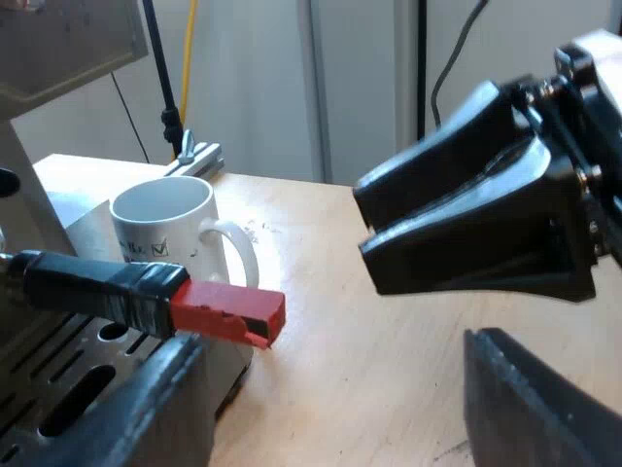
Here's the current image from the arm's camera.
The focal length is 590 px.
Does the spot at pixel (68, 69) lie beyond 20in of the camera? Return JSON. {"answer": false}
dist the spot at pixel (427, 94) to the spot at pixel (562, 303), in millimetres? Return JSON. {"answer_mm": 855}
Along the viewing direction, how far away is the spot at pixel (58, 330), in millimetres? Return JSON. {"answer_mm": 389}
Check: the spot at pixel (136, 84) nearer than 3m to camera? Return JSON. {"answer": true}
